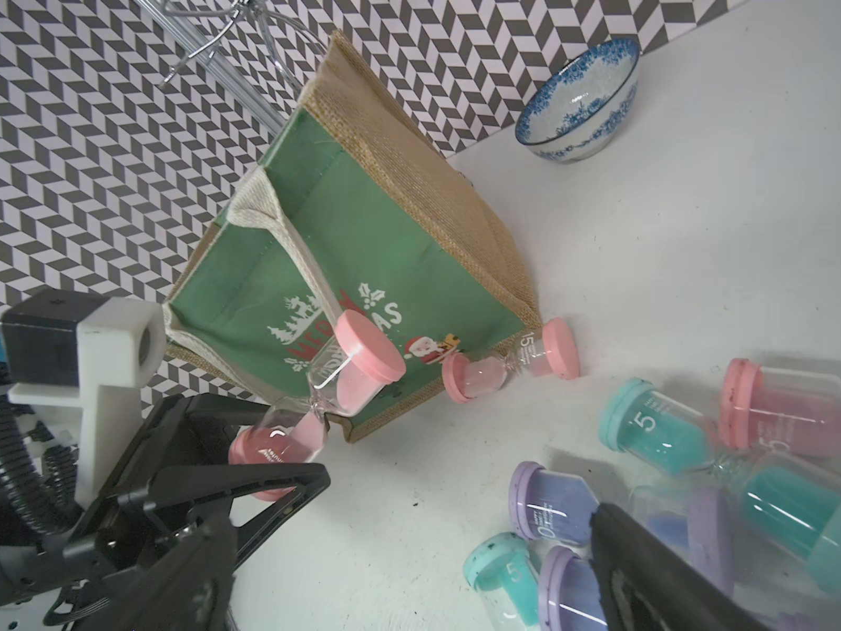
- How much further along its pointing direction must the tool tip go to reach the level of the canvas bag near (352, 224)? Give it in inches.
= 7.0
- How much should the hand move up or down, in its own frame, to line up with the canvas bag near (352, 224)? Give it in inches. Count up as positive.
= +1.6
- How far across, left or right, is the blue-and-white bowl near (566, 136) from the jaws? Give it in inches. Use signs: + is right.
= +6.8
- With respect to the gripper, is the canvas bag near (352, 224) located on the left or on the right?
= left
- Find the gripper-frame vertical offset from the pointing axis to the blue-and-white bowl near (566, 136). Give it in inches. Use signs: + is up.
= +3.6
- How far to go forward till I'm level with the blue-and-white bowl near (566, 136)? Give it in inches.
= 13.2
